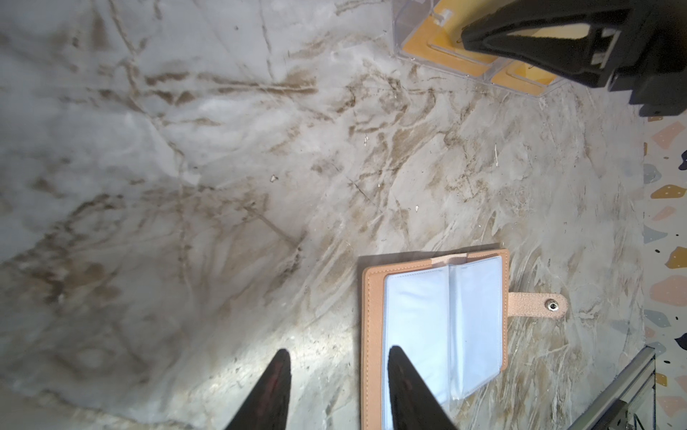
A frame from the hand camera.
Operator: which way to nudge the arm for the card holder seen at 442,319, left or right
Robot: right
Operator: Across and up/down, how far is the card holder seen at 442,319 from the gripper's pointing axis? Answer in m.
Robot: 0.073 meters to the right, 0.046 meters down
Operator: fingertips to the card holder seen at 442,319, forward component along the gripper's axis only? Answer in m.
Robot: 0.061 meters
